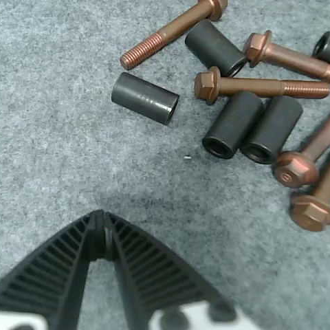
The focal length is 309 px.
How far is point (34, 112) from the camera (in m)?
0.18
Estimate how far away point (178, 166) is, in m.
0.17
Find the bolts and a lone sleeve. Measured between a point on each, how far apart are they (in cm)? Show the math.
Bolts: pixel (260, 86), depth ≈ 17.0 cm
Lone sleeve: pixel (145, 98), depth ≈ 16.4 cm
Difference in the image plane ≈ 6.4 cm
Depth difference = 17.0 - 16.4 = 0.6 cm
Straight-line distance = sqrt(difference in the image plane^2 + depth difference^2) = sqrt(6.4^2 + 0.6^2) = 6.4 cm
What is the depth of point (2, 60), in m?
0.19
